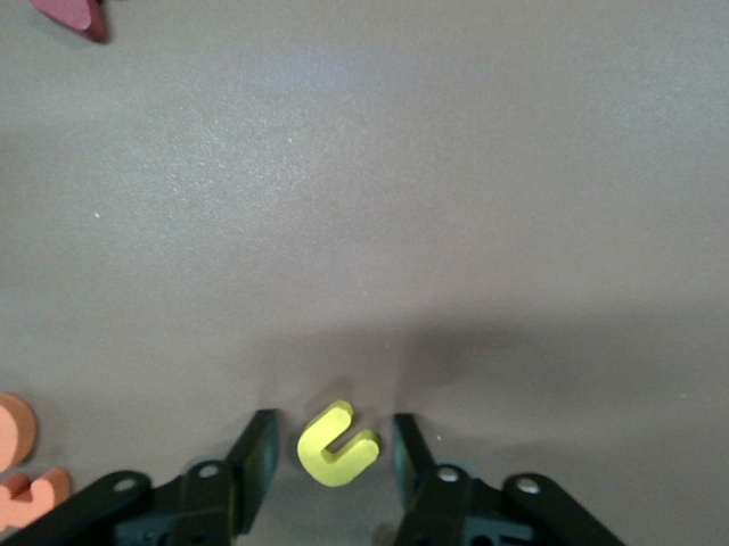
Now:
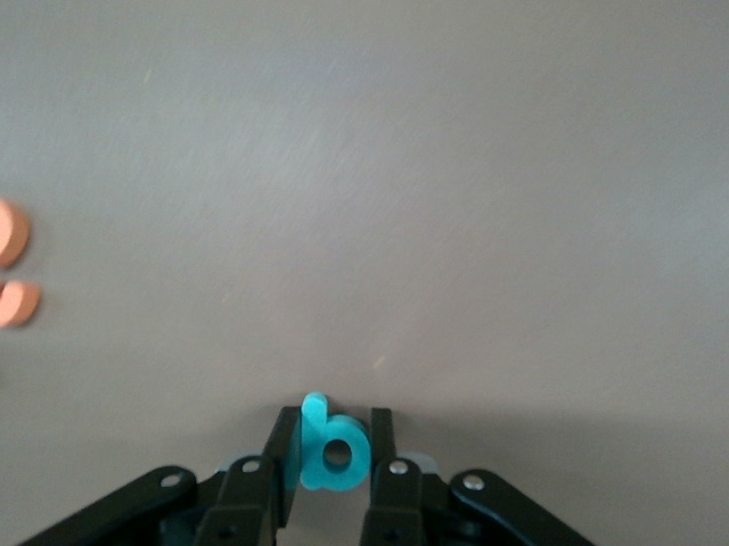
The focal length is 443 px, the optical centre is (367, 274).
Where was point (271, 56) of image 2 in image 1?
[220, 150]
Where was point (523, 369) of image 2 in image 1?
[590, 399]
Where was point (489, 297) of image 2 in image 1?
[533, 337]
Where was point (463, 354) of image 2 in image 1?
[523, 403]
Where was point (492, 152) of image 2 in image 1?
[492, 182]
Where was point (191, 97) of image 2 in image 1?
[151, 222]
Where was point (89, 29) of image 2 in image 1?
[15, 182]
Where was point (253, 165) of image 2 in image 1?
[241, 275]
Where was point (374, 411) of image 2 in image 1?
on the gripper
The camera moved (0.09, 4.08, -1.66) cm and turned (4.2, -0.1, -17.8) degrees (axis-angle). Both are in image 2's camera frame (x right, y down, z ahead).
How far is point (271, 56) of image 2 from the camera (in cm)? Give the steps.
Same point in image 1: (220, 150)
Lens distortion: small
With the camera's turn undone = (220, 150) rotated by (-4.2, 0.1, 17.8) degrees = (263, 146)
Shift in y = 146 - 56 = 90 px
Pixels from centre = 146 - 274 = -128 px
Depth = (focal length * move down - pixels from centre * move ahead) / shift = (443 * 4.08 - (-128) * (-1.66)) / 90 = (1807.44 - 212.48) / 90 = 1594.96 / 90 = 17.7 cm
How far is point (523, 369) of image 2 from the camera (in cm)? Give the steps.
Same point in image 1: (590, 399)
Lens distortion: small
With the camera's turn undone = (590, 399) rotated by (-4.2, 0.1, 17.8) degrees = (542, 499)
Shift in y = 499 - 369 = 130 px
Pixels from centre = 499 - 274 = 225 px
Depth = (focal length * move down - pixels from centre * move ahead) / shift = (443 * 4.08 - 225 * (-1.66)) / 130 = (1807.44 - (-373.5)) / 130 = 2180.94 / 130 = 16.8 cm
